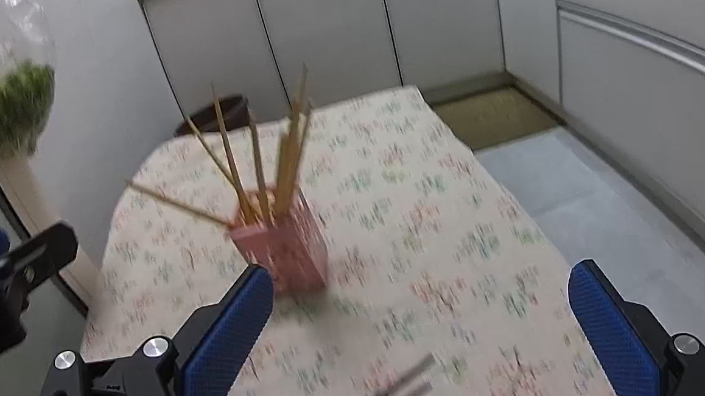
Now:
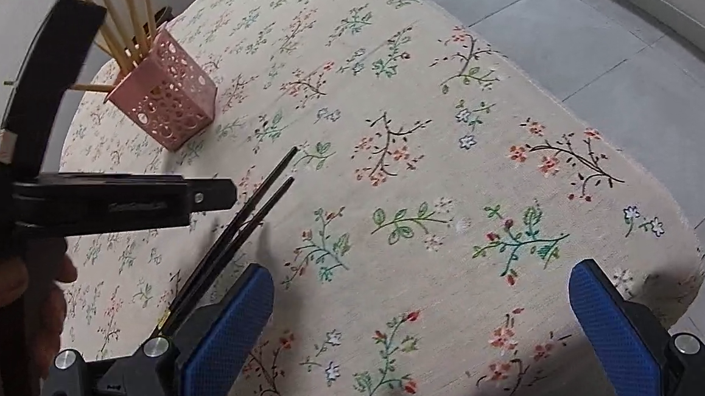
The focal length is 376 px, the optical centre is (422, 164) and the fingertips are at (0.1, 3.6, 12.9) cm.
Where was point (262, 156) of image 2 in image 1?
[394, 352]
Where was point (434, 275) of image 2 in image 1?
out of view
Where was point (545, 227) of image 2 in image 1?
out of view
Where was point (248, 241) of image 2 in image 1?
out of view
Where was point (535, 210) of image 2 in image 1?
out of view
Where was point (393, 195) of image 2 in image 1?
out of view
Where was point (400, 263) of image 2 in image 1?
out of view
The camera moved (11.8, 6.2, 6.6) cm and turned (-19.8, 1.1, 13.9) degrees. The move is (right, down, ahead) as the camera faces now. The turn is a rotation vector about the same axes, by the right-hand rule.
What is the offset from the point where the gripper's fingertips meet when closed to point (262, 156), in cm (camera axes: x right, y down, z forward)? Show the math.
In image 1: (394, 352)
Lens distortion: too large to triangulate
Depth ~ 26.9 cm
Right of the camera ~ -12.3 cm
Down from the camera ~ -0.6 cm
From the fingertips = (right, down, depth) - fingertips = (-12.3, -0.6, 26.9) - (0.1, 3.6, 12.9) = (-12.4, -4.2, 14.0) cm
Is that point where the fingertips would close? no
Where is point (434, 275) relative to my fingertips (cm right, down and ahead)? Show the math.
In image 1: out of view, so can't triangulate
Depth ~ 17.1 cm
Right of the camera ~ 0.6 cm
Down from the camera ~ 5.3 cm
From the fingertips = (right, down, depth) - fingertips = (0.6, 5.3, 17.1) - (0.1, 3.6, 12.9) = (0.5, 1.7, 4.2) cm
Is that point where the fingertips would close? no
